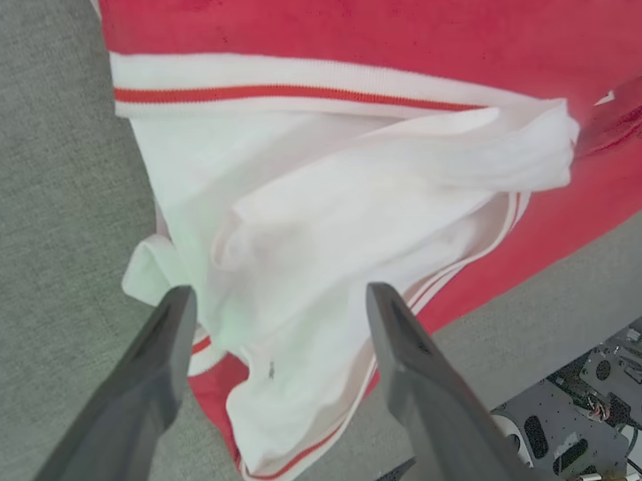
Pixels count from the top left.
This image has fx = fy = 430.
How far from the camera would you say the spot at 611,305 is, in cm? approximately 26.2cm
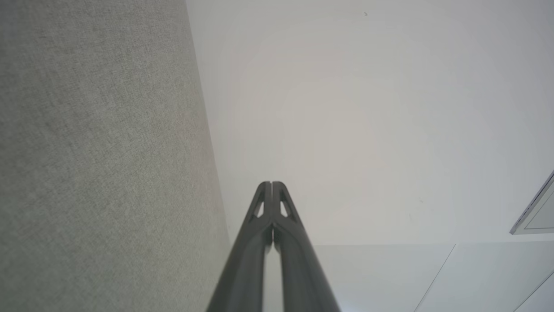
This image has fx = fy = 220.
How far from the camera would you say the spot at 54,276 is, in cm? approximately 13.3cm
